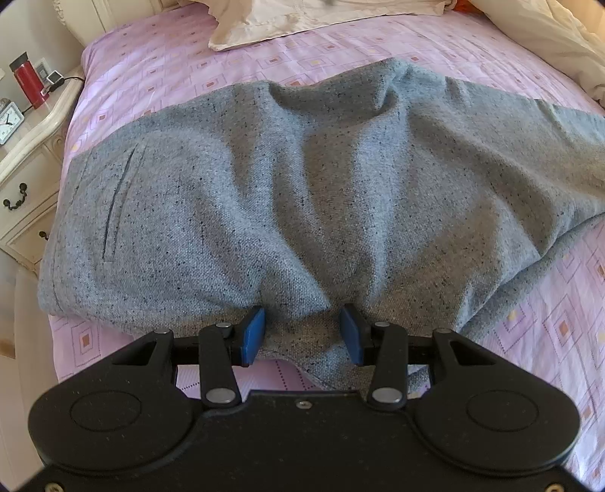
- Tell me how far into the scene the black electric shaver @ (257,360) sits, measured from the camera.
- I can't tell, because I don't see any black electric shaver.
- Is the spot at pixel (425,161) or the spot at pixel (226,354) the nearer one?
- It's the spot at pixel (226,354).
- Would you say the cream pillow @ (302,19) lies more than 0.2 meters from where the camera is? True or false?
- True
- please estimate depth for the pink patterned bed sheet @ (151,68)
- 0.35 meters from the camera.
